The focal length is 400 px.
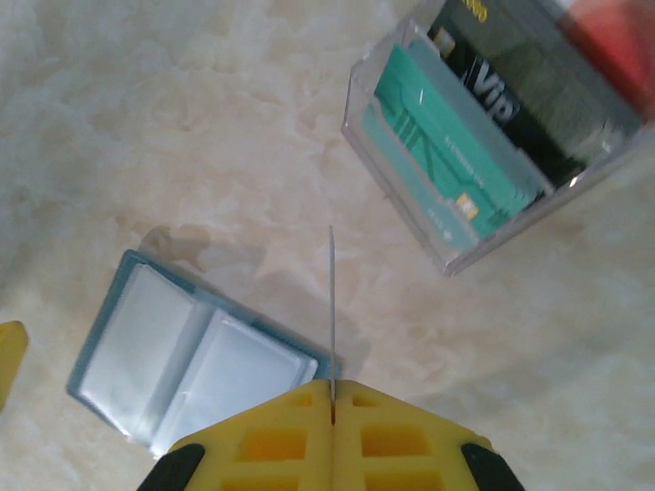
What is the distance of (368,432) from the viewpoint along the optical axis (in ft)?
0.23

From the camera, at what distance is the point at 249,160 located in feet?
0.82

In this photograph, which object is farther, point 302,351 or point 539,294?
point 302,351

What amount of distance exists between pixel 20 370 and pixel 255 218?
20.4cm

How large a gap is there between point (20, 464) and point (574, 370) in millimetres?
345

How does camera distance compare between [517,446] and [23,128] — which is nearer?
[517,446]

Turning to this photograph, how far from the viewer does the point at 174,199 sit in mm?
261

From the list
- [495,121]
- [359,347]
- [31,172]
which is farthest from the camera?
[31,172]

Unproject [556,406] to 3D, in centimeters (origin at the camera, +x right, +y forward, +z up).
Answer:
(10.9, 19.0, -7.5)

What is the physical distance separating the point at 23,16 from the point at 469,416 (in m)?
0.43

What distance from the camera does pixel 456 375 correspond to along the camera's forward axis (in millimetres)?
204

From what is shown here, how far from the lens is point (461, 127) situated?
16.6 cm

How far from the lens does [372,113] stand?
208mm

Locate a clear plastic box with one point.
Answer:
(481, 154)

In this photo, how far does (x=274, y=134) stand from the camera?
247 mm

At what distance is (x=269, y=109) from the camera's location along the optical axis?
0.25 metres

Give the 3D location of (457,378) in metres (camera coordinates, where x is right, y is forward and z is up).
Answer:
(0.066, 0.203, -0.065)

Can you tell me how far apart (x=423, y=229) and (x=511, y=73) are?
8.3cm
